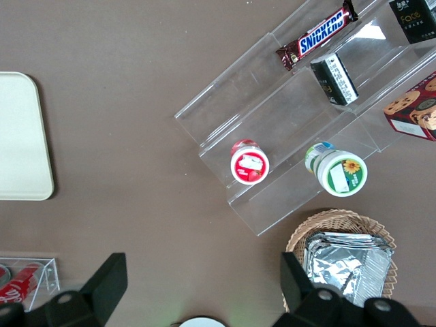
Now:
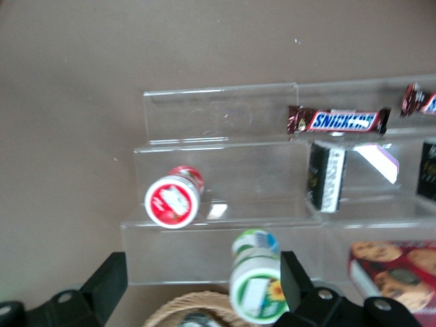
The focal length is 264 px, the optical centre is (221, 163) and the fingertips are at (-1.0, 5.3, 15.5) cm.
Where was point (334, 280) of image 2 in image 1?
[389, 141]
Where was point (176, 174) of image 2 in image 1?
[238, 149]
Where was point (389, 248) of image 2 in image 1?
[410, 94]
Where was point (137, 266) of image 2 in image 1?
[254, 222]
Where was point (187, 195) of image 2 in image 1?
[256, 154]
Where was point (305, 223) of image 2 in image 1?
[342, 119]
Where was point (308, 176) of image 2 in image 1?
[323, 88]
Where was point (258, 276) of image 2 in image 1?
[334, 165]
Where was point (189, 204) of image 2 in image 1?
[261, 158]
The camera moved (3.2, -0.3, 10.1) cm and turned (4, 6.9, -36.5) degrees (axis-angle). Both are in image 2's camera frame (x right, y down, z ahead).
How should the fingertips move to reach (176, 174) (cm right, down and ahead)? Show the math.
Same point in image 1: (238, 149)
Lens distortion: small
With the camera's turn undone = (238, 149) rotated by (-4, -6.9, 36.5) degrees = (208, 169)
Shift in x = 208 − 176 = 32 px
Pixels from centre = 208 − 221 = -13 px
Depth = (focal length × move right − pixels from centre × move ahead) ÷ shift = (264 × 3.2 − (-13) × 10.1) ÷ 32 = (844.8 − (-131.3)) ÷ 32 = 976.1 ÷ 32 = 30.5 cm
Right of the camera = (x − centre x) × depth ÷ focal length = (176 − 221) × 30.5 ÷ 264 = -5.2 cm
Down from the camera = (y − centre y) × depth ÷ focal length = (174 − 163) × 30.5 ÷ 264 = 1.3 cm
From the fingertips = (right, down, depth) − fingertips = (-5.2, 1.3, 30.5) − (-1.0, 5.3, 15.5) = (-4.2, -4.0, 15.0) cm
Would the fingertips close on that exact spot? no
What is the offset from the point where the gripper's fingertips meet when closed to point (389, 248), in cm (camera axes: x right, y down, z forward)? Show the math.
Same point in image 1: (410, 94)
Lens distortion: small
With the camera's turn undone = (410, 94) rotated by (-4, -6.9, 36.5) degrees = (365, 223)
Shift in y = 223 − 248 = -25 px
Pixels from centre = 223 − 163 = 60 px
Depth = (focal length × move down − pixels from centre × move ahead) ÷ shift = (264 × (-0.3) − 60 × 10.1) ÷ (-25) = (-79.2 − 606) ÷ (-25) = -685.2 ÷ (-25) = 27.4 cm
Right of the camera ≈ 17.7 cm
Down from the camera ≈ 9.0 cm
From the fingertips = (right, down, depth) − fingertips = (17.7, 9.0, 27.4) − (-1.0, 5.3, 15.5) = (18.7, 3.7, 11.9) cm
Would the fingertips close on that exact spot? no
